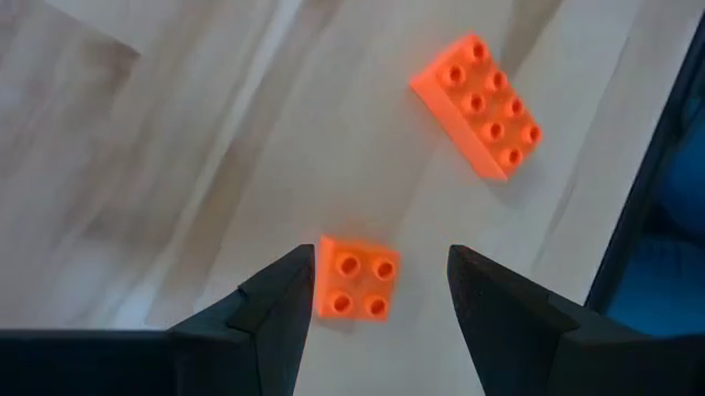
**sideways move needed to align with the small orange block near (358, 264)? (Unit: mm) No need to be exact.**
Left 9 millimetres

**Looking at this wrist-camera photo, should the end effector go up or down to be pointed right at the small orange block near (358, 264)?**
Down

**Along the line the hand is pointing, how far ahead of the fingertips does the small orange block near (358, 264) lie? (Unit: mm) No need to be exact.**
41 millimetres

